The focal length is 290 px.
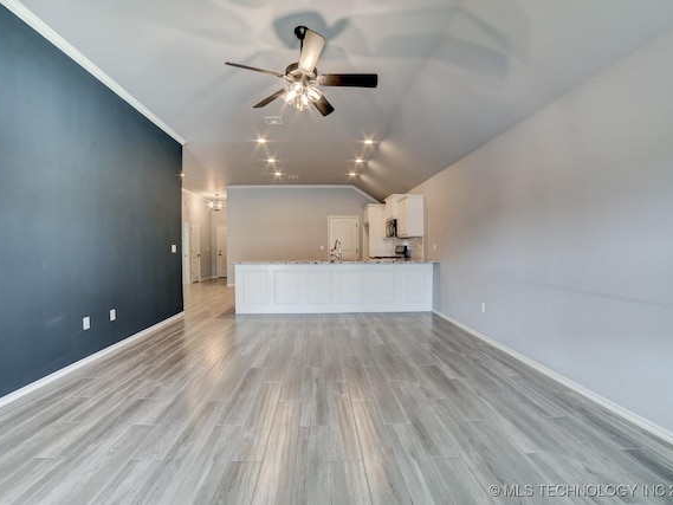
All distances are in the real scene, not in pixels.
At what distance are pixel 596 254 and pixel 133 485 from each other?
331 cm

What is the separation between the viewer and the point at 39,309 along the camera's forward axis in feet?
7.75

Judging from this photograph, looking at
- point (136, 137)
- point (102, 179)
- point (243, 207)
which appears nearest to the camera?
point (102, 179)

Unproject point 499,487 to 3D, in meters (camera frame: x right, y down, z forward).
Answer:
(0.78, 1.14, 1.41)

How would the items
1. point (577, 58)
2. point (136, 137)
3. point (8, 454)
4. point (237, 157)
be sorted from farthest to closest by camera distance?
point (237, 157)
point (136, 137)
point (577, 58)
point (8, 454)

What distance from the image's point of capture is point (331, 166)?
264 inches

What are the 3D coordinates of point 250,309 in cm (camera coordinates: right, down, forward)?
(-156, 102, 507)

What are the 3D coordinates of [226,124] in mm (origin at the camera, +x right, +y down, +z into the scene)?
(-1715, -1976, 4374)

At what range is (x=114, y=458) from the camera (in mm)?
1536

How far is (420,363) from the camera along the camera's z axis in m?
2.91

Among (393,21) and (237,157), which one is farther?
(237,157)

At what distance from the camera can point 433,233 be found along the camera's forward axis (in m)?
5.46

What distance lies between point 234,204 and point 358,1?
7.15 meters

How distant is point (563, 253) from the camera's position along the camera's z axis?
2.58 m

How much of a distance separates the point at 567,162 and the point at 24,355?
4781 millimetres

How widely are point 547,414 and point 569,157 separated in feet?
6.72

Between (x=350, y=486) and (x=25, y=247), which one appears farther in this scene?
(x=25, y=247)

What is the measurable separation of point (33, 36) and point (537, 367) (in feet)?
17.7

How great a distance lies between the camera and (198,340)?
11.9 feet

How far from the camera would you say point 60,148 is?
2.61m

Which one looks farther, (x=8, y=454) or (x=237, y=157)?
(x=237, y=157)

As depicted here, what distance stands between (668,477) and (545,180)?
7.32ft

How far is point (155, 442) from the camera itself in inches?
65.6
